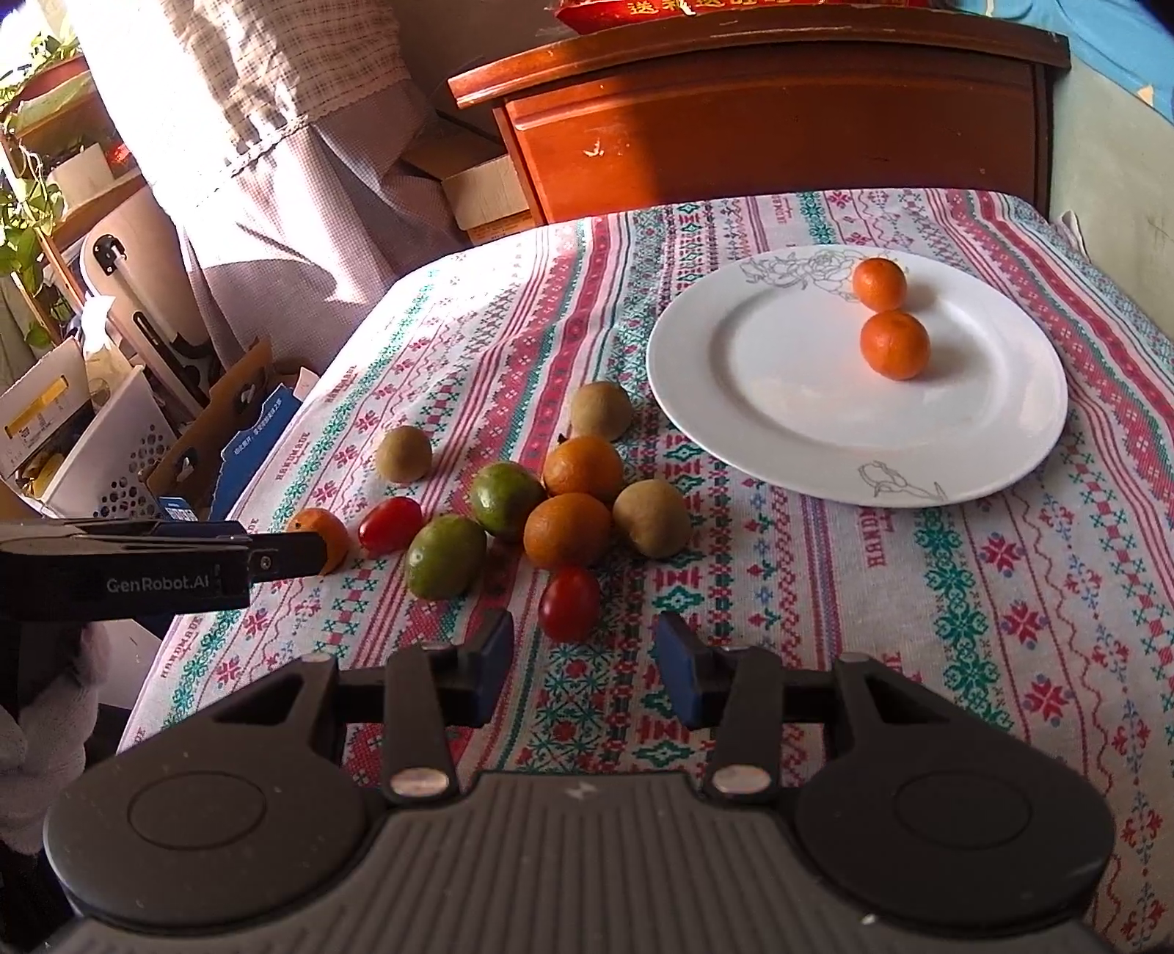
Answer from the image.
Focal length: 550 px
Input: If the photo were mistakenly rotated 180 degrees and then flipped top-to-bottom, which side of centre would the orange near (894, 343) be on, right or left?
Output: left
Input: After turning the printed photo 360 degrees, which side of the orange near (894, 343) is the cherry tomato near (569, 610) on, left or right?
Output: left
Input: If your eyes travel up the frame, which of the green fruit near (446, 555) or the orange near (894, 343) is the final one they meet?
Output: the orange
